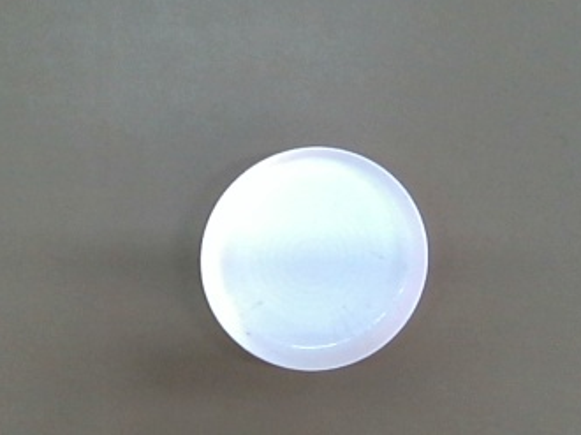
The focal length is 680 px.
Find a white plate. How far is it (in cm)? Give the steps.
Position in the image: (316, 238)
Opposite edges: (235, 339), (395, 178)
Size in pixels = √((395 − 235)² + (339 − 178)²) = 227 px
Real size ≈ 18.5 cm
Depth = focal length × real size ÷ size in pixels = 680 × 18.5 ÷ 227 = 55.4 cm
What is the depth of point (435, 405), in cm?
59.7
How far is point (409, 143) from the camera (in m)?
0.556
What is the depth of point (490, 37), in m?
0.541
